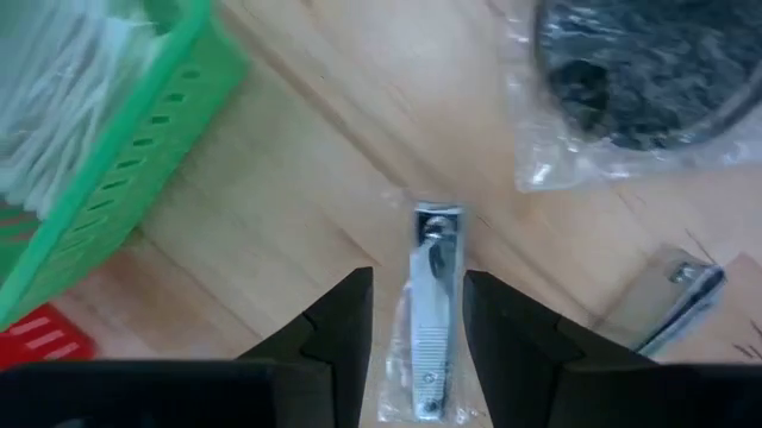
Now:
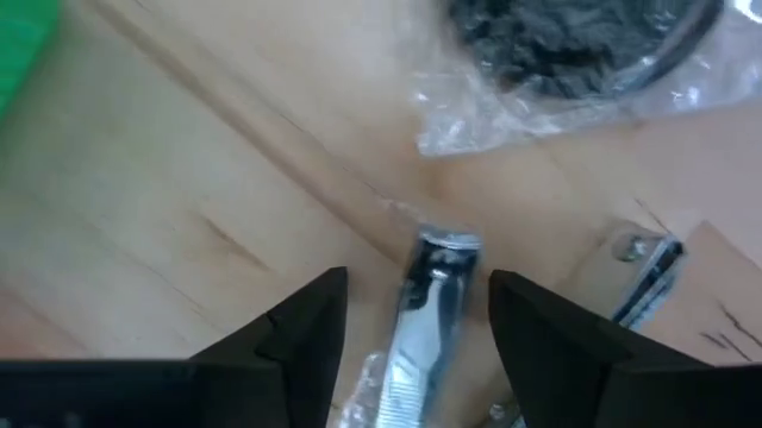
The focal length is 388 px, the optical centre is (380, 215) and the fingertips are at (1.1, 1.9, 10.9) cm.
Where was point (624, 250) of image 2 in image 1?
[674, 273]
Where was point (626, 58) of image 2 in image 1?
[688, 122]
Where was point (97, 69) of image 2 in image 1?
[268, 107]
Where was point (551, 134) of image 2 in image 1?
[622, 178]
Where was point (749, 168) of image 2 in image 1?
out of view
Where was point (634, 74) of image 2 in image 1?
[693, 133]
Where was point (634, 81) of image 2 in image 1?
[693, 140]
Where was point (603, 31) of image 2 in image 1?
[671, 102]
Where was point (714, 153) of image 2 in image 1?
[757, 199]
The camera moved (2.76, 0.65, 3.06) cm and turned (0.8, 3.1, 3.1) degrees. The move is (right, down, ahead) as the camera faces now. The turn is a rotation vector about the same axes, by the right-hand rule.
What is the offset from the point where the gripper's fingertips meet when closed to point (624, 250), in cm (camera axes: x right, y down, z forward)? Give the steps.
Same point in image 1: (674, 273)
Lens distortion: small, but the shift is too small to rely on once the turn is undone
Depth ≈ 10.2 cm
Right of the camera = (x - centre x) * depth / focal length = (624 - 380) * 10.2 / 388 = 6.4 cm
Down from the camera = (y - centre y) * depth / focal length = (250 - 215) * 10.2 / 388 = 0.9 cm
From the fingertips = (right, down, depth) - fingertips = (6.4, 0.9, 10.2) - (1.1, 1.9, 10.9) = (5.3, -1.0, -0.7) cm
Between the fingers? no
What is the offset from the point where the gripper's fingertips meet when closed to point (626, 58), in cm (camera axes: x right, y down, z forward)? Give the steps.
Same point in image 1: (688, 122)
Lens distortion: small
With the camera's turn undone = (688, 122) rotated by (-0.8, -3.1, -3.1) degrees = (649, 116)
Shift in y = 116 - 58 = 58 px
Pixels from centre = 116 - 215 = -99 px
Depth = (focal length * move down - pixels from centre * move ahead) / shift = (388 * 0.65 - (-99) * 3.06) / 58 = (252.2 - (-302.94)) / 58 = 555.14 / 58 = 9.6 cm
Right of the camera = (x - centre x) * depth / focal length = (626 - 380) * 9.6 / 388 = 6.1 cm
Down from the camera = (y - centre y) * depth / focal length = (58 - 215) * 9.6 / 388 = -3.9 cm
From the fingertips = (right, down, depth) - fingertips = (6.1, -3.9, 9.6) - (1.1, 1.9, 10.9) = (5.0, -5.8, -1.3) cm
Between the fingers? no
